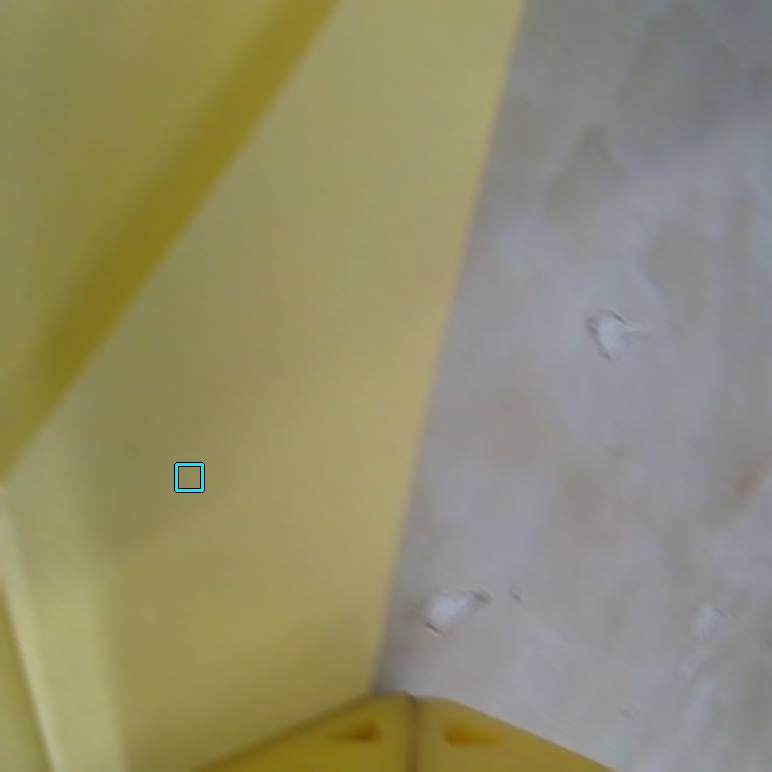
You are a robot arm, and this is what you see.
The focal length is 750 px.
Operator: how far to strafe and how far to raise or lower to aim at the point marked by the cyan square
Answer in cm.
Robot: Left 2.0 centimeters, up 4.2 centimeters.
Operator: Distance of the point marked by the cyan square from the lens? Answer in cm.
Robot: 6.5 centimeters.
